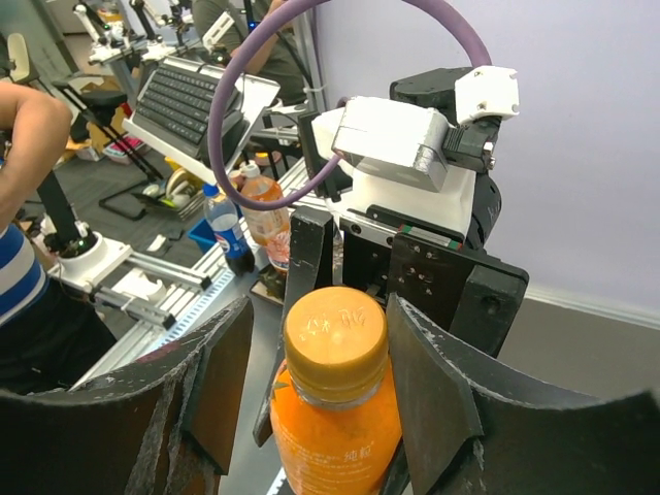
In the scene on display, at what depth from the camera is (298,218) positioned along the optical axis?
0.641ft

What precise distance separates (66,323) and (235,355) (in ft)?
3.470

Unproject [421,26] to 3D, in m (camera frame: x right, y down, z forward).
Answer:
(0.140, -0.344, 0.613)

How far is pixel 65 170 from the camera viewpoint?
3453 millimetres

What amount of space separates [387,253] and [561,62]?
1.740ft

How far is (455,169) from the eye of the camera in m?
0.173

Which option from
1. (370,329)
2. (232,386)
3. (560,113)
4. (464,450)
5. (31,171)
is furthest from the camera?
(31,171)

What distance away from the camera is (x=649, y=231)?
2.135ft

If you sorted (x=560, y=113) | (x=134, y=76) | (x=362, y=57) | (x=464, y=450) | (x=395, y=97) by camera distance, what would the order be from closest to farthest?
1. (x=464, y=450)
2. (x=395, y=97)
3. (x=560, y=113)
4. (x=362, y=57)
5. (x=134, y=76)

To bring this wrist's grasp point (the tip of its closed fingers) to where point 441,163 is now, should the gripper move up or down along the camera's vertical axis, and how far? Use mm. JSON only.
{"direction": "up", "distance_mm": 55}

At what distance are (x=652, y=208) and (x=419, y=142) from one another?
0.678 meters

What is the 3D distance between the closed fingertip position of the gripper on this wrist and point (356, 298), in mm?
15

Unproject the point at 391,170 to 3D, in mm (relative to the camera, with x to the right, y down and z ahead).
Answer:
(25, -33, 164)

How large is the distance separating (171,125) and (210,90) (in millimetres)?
113

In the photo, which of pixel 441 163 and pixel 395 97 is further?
pixel 395 97

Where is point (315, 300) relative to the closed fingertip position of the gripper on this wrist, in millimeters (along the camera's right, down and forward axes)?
(-2, -1, 7)

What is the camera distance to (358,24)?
658 mm

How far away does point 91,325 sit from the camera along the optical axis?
1039 millimetres

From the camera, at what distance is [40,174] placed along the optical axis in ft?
2.649

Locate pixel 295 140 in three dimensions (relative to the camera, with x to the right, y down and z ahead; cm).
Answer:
(-11.7, -37.4, 137.2)

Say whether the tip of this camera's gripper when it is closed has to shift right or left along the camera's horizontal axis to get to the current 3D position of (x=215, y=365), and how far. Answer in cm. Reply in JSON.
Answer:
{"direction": "left", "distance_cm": 2.4}

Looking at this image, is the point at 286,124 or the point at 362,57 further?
the point at 286,124

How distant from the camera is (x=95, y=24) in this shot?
273.0cm

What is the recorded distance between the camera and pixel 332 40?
698 millimetres

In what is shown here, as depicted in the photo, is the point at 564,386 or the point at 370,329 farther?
the point at 564,386

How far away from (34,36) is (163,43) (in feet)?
8.197

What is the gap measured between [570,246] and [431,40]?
0.444 meters
